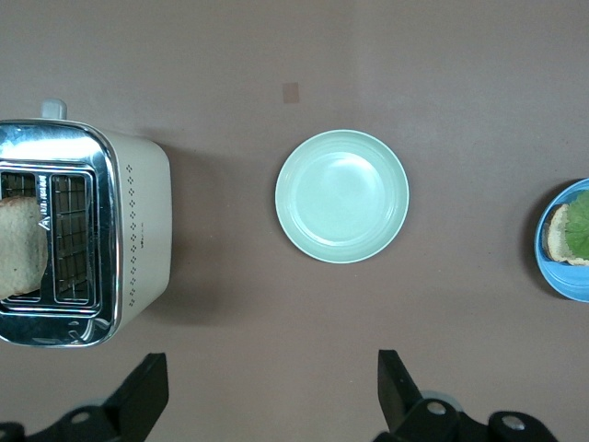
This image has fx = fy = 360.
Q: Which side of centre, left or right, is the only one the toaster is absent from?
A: right
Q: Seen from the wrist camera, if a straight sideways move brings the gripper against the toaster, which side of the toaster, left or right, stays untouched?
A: left
